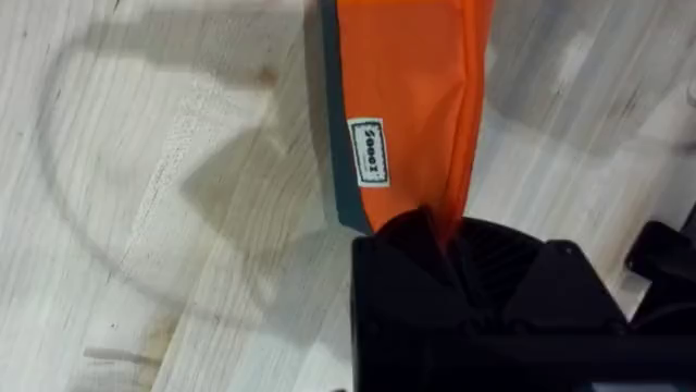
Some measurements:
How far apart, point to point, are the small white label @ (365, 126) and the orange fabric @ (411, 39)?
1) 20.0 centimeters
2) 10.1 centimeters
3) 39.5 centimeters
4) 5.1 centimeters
4
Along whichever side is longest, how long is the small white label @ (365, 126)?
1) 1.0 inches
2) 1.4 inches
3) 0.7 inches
2
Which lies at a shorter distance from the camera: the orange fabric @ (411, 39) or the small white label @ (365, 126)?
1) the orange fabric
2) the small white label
1
